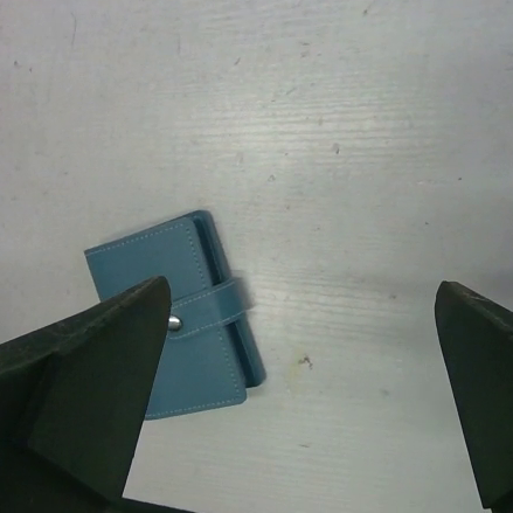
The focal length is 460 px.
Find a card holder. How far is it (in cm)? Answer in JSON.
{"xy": [210, 360], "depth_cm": 24.7}
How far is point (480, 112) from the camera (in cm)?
21.7
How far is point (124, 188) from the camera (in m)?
0.267
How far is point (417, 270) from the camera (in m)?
0.233
